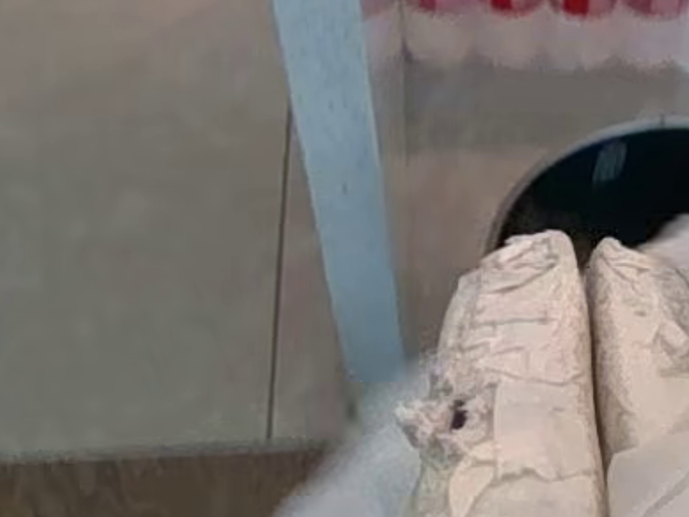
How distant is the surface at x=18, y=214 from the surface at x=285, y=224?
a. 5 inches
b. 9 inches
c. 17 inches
b

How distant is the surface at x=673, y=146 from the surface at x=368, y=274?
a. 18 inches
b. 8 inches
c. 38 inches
b

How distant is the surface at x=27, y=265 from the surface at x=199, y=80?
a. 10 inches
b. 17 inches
a

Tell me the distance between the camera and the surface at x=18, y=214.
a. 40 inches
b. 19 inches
a

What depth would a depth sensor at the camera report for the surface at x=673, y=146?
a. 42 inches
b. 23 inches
b

